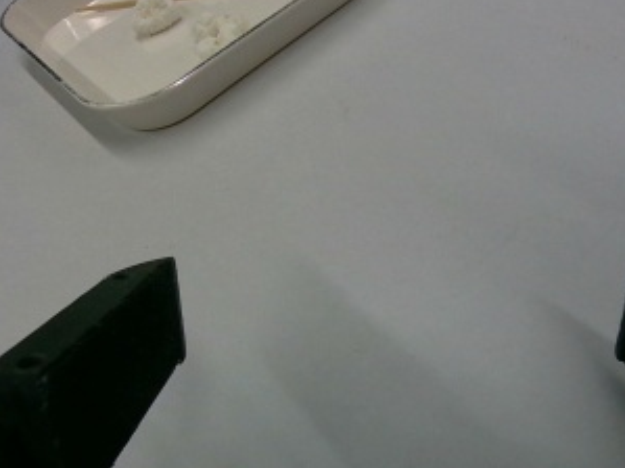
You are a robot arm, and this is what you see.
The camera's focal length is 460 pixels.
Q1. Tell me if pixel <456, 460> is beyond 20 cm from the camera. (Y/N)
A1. N

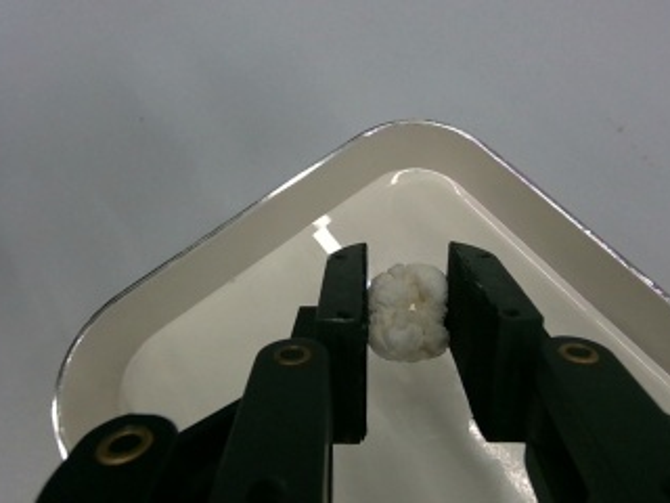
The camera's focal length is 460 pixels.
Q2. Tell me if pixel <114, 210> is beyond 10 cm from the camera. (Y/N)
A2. Y

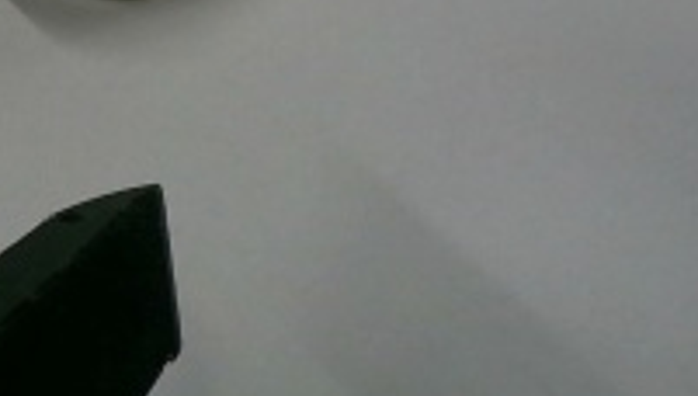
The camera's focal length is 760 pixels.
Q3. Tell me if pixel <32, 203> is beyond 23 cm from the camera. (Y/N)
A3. N

